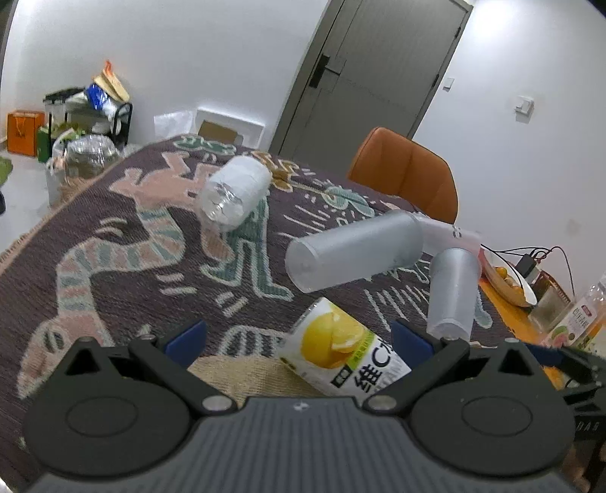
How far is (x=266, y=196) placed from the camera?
42.9 centimetres

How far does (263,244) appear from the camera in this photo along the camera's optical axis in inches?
13.29

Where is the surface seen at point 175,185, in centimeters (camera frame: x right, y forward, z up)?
(-17.7, 36.5, 9.7)

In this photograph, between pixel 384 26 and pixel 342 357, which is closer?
pixel 342 357

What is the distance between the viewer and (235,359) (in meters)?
0.205

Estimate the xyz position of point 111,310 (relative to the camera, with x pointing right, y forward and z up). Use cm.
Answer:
(-15.2, 18.7, -4.6)

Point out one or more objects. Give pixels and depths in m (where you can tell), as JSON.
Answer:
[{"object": "larger cup", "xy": [356, 254], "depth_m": 0.310}, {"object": "white label", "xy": [235, 193], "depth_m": 0.290}, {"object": "smaller cup", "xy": [453, 292], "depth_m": 0.313}, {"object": "lemon-label bottle", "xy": [341, 360], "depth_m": 0.178}, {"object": "orange chair", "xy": [405, 171], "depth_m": 0.932}, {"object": "juice bottle", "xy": [583, 319]}]

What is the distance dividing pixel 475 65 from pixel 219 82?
1569 mm

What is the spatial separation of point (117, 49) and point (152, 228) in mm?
1874

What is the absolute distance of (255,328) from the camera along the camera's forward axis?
0.237m

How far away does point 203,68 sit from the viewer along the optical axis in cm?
138.2

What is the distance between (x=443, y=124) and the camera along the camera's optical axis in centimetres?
143.4

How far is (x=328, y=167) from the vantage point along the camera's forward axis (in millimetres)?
1871

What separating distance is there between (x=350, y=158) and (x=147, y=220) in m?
1.745

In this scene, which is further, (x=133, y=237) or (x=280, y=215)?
(x=280, y=215)

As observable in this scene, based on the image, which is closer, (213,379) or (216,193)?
(213,379)

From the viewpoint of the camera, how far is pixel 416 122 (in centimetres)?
168.0

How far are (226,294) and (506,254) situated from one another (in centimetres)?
94.7
